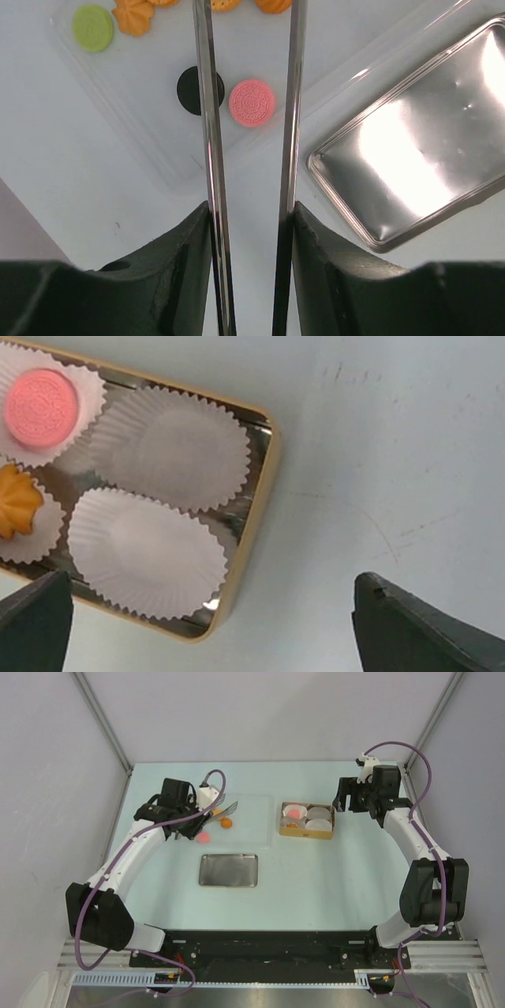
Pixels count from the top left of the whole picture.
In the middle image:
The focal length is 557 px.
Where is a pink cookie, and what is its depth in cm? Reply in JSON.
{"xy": [39, 404], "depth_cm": 30.1}
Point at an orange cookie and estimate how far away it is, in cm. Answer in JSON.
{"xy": [9, 498], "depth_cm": 31.2}
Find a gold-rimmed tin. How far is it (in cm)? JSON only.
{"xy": [254, 518], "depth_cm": 27.8}
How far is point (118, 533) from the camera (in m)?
0.295
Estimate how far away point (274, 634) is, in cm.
29.9
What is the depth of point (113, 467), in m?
0.298
